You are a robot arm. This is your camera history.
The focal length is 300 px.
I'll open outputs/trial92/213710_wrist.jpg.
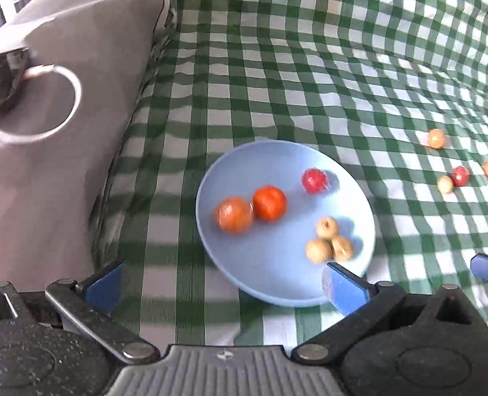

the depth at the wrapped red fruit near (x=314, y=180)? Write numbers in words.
Thirty-four centimetres
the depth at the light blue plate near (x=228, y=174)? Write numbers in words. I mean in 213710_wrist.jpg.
Thirty-three centimetres
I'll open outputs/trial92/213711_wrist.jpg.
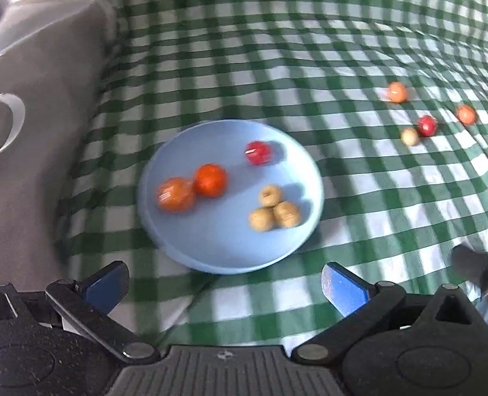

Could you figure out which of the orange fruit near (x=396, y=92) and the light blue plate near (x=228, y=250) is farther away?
The orange fruit
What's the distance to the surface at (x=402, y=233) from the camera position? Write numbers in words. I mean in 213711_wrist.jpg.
Thirty-two centimetres
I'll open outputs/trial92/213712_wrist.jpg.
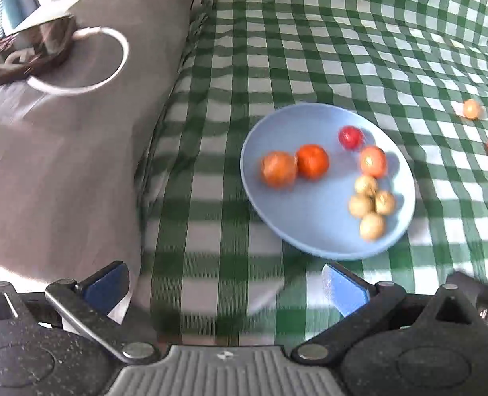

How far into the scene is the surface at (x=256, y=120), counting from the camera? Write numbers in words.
Thirty-six centimetres
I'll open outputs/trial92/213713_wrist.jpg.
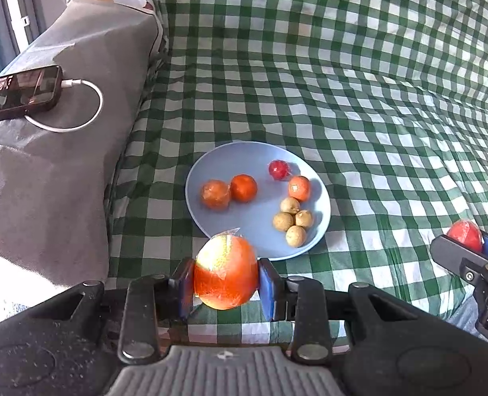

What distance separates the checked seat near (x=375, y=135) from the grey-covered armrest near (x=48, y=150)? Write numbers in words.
Fifty-seven centimetres
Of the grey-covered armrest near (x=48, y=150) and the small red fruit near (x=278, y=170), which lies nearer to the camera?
The grey-covered armrest
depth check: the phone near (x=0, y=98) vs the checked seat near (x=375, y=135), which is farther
The checked seat
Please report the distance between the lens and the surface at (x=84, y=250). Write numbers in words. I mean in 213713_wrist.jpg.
Twenty-six centimetres
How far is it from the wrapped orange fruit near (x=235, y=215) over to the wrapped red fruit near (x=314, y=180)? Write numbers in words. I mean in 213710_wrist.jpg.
Eleven centimetres
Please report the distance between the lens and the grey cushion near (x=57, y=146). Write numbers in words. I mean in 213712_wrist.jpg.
Eighteen centimetres
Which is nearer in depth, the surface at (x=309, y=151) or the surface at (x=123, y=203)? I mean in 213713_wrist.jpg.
The surface at (x=123, y=203)
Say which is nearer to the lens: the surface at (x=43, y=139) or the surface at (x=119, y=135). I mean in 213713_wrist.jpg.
The surface at (x=43, y=139)
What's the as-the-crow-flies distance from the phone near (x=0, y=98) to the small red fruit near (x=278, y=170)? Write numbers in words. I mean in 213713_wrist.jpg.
Thirty-eight centimetres
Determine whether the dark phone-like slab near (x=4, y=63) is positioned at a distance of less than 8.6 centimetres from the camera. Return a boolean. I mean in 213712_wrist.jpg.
False
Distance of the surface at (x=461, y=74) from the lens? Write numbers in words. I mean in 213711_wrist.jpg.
Fifty centimetres
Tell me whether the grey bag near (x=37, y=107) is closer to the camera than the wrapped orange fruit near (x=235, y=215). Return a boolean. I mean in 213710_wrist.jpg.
True
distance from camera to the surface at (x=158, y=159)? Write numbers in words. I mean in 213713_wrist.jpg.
Forty-three centimetres
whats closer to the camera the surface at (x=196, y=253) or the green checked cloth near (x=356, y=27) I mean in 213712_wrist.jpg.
The surface at (x=196, y=253)
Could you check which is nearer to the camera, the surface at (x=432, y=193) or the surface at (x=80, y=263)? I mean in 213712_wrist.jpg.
The surface at (x=80, y=263)
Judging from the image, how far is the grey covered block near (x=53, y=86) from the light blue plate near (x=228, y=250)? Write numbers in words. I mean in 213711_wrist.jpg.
Twenty-nine centimetres
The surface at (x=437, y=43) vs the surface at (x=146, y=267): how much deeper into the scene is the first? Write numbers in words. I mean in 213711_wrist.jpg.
Twenty-five centimetres
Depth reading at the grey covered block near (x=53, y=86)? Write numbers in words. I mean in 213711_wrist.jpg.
Twenty-nine centimetres
